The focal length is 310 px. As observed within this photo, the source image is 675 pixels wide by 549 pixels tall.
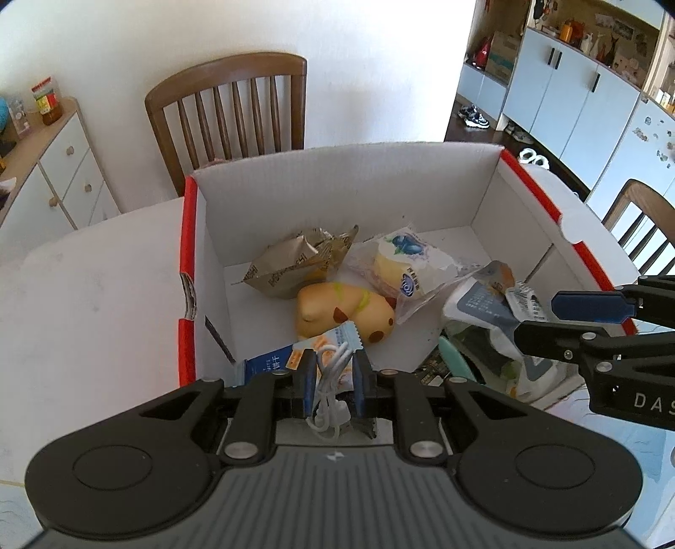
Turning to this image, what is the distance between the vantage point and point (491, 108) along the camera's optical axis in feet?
6.846

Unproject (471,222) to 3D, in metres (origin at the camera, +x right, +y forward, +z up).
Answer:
(0.153, 0.326, 0.065)

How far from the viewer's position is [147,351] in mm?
231

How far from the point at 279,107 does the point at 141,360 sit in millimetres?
832

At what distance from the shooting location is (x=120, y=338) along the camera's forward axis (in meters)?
0.234

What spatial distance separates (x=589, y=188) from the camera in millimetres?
1477

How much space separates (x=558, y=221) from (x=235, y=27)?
872mm

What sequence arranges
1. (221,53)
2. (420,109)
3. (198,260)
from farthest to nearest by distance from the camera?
(420,109), (221,53), (198,260)

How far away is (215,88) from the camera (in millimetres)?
698

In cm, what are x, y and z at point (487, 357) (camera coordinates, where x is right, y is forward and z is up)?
(11.4, 21.2, -5.7)

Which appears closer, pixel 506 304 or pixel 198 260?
pixel 198 260

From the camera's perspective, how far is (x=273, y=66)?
27.33 inches

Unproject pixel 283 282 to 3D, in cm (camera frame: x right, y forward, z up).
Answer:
(-3.9, 23.6, -0.1)

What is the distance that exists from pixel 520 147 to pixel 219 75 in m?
2.210

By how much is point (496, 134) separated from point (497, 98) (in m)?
0.306

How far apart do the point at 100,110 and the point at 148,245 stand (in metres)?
0.736

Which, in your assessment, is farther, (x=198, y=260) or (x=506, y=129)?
(x=506, y=129)

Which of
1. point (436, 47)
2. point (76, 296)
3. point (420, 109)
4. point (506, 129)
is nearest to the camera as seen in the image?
point (76, 296)

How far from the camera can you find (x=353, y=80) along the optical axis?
860 millimetres

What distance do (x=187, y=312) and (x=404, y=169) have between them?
7.78 inches

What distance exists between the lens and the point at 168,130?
26.56 inches

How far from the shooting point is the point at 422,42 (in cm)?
78.6

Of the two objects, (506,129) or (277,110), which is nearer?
(277,110)
